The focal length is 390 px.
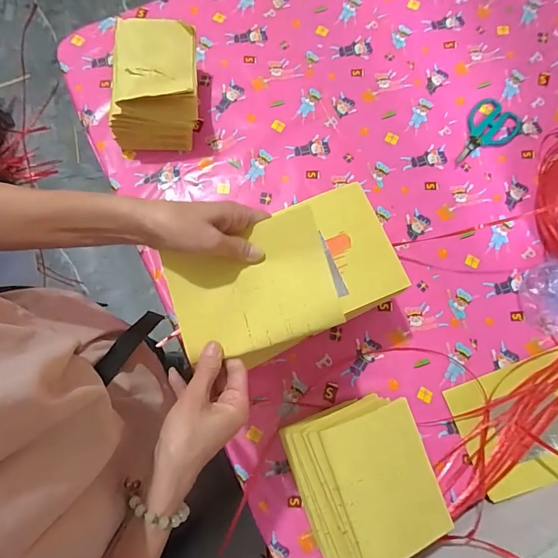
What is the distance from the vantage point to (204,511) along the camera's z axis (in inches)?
33.79

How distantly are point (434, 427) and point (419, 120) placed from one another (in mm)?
503

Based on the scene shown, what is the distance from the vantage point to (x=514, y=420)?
57.5 centimetres

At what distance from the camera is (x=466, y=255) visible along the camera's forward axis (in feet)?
2.085

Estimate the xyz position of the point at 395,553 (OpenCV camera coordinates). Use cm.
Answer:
(12.7, 29.9, 42.8)

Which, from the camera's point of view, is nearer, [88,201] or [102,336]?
[88,201]

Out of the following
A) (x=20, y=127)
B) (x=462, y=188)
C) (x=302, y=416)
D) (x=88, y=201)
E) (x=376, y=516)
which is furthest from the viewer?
(x=20, y=127)

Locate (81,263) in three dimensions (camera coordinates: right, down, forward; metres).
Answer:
(-0.690, -0.054, 1.376)

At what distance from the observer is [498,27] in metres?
0.718

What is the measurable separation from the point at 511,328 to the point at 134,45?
71.9cm

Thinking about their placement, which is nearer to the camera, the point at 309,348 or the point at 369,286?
the point at 369,286

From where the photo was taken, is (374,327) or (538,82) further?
(538,82)

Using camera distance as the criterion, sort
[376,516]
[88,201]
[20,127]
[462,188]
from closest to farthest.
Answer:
[88,201], [376,516], [462,188], [20,127]

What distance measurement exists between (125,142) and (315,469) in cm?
56.1

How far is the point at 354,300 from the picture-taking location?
0.489 m

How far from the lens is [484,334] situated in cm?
61.0

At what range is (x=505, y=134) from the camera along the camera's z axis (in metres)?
0.679

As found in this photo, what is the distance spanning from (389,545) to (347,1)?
856 millimetres

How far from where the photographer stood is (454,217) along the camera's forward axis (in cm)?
65.0

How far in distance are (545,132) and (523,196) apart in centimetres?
13.1

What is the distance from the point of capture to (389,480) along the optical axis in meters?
0.443

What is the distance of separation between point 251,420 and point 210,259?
30.1 centimetres

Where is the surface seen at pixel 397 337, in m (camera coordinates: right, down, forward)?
(0.182, 0.090, 0.607)
